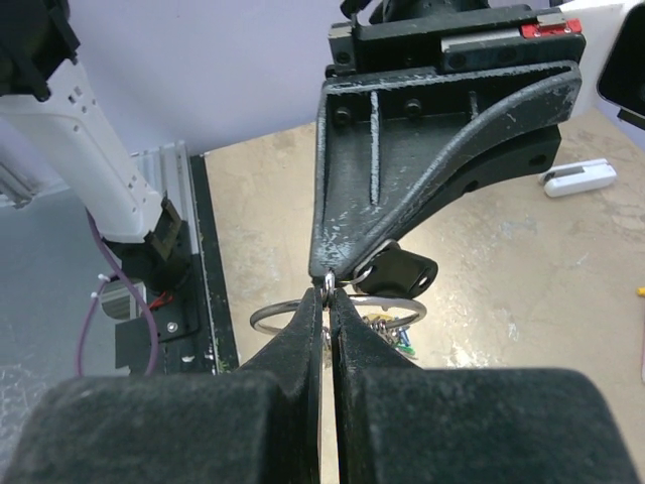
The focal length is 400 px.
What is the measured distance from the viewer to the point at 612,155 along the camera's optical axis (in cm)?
64.3

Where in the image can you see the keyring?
(277,315)

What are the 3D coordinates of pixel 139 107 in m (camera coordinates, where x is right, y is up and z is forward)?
(-0.326, 0.240, 0.674)

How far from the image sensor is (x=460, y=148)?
0.150 m

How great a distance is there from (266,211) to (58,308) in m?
0.339

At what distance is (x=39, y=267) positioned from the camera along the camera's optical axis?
621 millimetres

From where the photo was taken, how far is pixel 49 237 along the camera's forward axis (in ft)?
2.150

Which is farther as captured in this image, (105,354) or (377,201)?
(105,354)

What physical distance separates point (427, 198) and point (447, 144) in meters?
0.022

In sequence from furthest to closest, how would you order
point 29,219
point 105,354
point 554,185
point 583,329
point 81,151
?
point 29,219
point 554,185
point 105,354
point 583,329
point 81,151

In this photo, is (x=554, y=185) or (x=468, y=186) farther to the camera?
(x=554, y=185)

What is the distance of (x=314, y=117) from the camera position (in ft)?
2.599

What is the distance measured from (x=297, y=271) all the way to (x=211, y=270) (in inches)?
5.25

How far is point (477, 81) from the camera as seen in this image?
0.153 meters

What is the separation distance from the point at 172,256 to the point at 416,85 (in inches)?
17.79

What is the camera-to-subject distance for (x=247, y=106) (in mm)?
733

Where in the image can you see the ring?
(420,312)

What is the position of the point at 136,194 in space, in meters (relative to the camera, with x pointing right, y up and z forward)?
(-0.207, 0.057, 0.424)

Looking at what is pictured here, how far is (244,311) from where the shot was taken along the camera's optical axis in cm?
55.3
